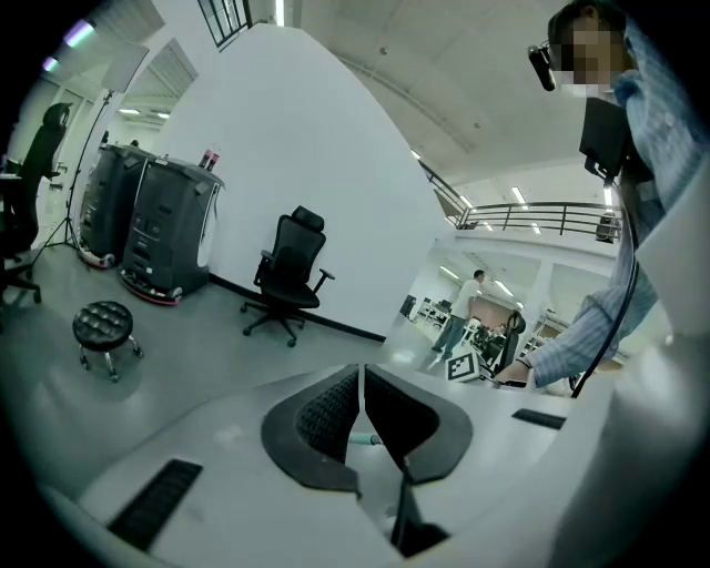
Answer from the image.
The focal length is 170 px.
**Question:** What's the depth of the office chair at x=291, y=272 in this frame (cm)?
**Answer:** 161.5 centimetres.

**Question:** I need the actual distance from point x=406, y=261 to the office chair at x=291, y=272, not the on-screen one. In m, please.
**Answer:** 1.409 metres.

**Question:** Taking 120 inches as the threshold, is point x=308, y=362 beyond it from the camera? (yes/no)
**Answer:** No.

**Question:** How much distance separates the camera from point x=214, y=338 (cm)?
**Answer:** 95.3 centimetres.

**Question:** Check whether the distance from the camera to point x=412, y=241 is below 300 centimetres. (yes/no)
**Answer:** Yes.

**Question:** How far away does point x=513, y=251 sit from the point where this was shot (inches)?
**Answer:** 94.3 inches.

